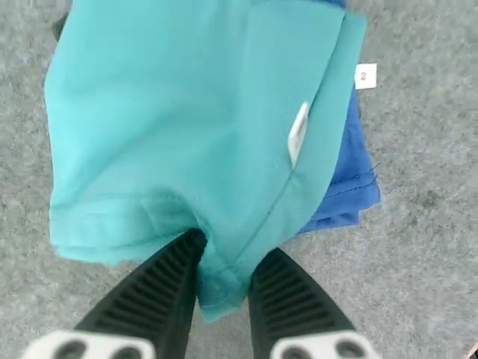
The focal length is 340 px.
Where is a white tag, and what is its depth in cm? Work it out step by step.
Position in the image: (366, 71)
Edge pixels: (365, 63), (365, 88)
Apparent size = 88 − 63 = 25 px
True size ≈ 1.7 cm
Depth = focal length × true size / apparent size = 340 × 1.7 / 25 = 23.1 cm
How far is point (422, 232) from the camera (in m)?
0.249
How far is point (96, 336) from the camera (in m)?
0.076
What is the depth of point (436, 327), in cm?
25.4
